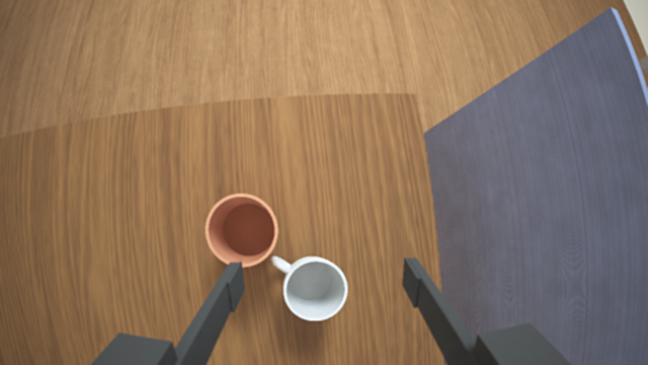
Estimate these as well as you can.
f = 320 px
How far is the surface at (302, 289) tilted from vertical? 90 deg
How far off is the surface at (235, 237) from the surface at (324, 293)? 6.9 inches
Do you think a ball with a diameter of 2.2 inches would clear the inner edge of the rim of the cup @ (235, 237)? yep
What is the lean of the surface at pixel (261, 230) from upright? 90 deg
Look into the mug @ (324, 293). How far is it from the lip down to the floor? 3.5 inches
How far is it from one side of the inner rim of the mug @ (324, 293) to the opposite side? 3.3 inches
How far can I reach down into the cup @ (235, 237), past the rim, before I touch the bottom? 4.3 inches
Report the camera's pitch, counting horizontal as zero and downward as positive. 78 deg
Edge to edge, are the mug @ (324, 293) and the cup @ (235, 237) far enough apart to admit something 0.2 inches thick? yep
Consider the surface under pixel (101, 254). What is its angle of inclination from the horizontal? 0 deg
